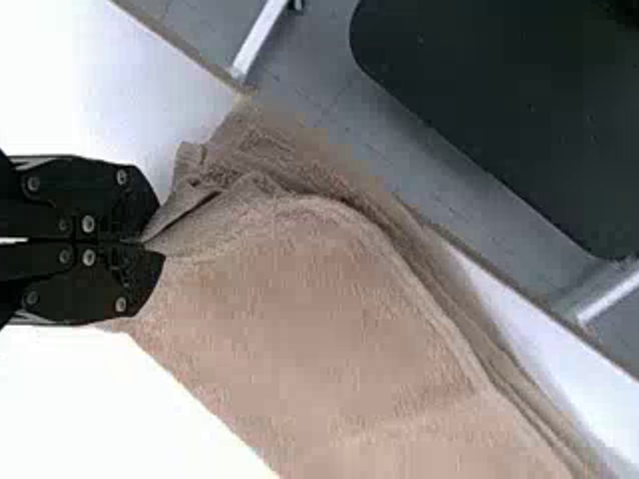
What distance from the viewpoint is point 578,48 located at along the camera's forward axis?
58.3 cm

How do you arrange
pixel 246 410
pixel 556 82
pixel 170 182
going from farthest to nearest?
pixel 556 82
pixel 246 410
pixel 170 182

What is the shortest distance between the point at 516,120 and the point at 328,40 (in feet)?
1.521

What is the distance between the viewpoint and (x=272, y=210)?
8.64 inches

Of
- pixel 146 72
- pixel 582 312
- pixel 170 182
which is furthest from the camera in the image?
pixel 582 312

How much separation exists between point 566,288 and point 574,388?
982 millimetres

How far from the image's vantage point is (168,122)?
211 mm

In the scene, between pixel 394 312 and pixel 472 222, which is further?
pixel 472 222

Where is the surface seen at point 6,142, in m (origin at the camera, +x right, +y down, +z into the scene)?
(-0.167, -0.052, 0.226)

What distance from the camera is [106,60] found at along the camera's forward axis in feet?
0.658

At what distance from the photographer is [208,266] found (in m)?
0.254

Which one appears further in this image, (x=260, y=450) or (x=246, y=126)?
(x=260, y=450)

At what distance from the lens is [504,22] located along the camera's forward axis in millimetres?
582

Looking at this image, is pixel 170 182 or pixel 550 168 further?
pixel 550 168

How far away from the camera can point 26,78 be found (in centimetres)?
20.9

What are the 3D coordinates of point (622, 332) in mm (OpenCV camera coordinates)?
(802, 247, 1159)

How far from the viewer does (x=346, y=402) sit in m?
0.292

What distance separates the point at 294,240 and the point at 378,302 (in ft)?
0.217

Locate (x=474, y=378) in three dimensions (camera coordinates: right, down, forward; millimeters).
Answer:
(89, 80, 251)

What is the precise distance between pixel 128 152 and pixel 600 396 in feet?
0.987

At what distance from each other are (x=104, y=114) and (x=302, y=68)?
0.809 metres

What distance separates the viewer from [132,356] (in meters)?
0.292

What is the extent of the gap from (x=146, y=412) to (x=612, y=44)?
69.3cm
